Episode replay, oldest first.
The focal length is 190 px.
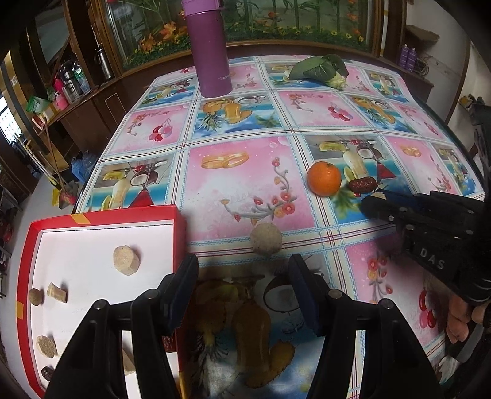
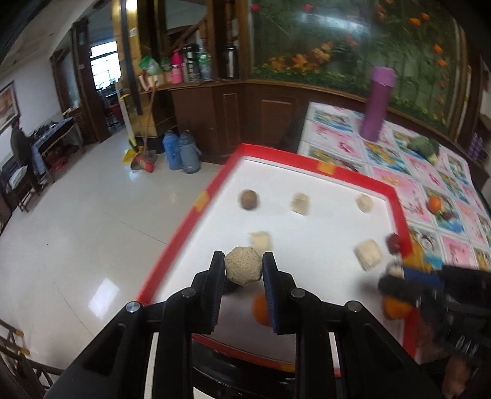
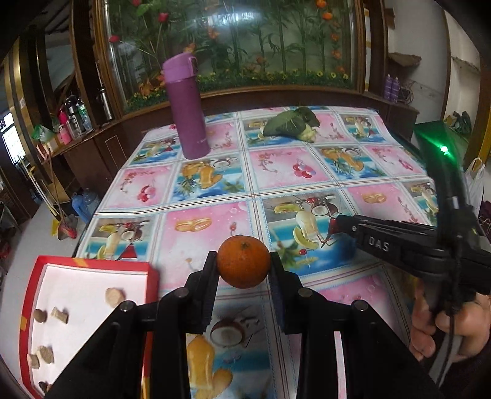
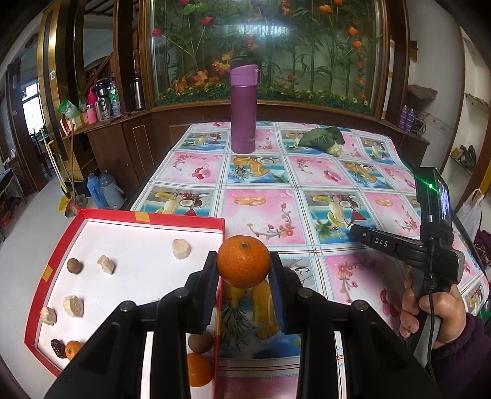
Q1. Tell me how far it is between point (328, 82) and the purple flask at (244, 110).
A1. Just about 118.2 centimetres.

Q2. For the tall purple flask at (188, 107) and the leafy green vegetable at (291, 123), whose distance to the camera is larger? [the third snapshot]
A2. the leafy green vegetable

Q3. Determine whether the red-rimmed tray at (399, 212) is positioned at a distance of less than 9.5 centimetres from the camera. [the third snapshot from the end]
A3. no

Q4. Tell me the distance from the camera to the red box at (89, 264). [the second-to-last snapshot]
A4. It's about 18.5 centimetres away.

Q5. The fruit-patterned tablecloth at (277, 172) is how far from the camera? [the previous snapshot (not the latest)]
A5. Depth: 32.8 centimetres.

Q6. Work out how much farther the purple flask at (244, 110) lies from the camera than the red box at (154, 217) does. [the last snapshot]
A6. I'd say 14.6 centimetres.

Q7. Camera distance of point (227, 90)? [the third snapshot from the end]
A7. Close to 122.5 centimetres.

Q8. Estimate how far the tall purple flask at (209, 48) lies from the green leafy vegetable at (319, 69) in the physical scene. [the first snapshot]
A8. About 22.7 centimetres, straight-line.

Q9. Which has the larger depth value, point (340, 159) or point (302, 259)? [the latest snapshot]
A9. Point (340, 159) is deeper.

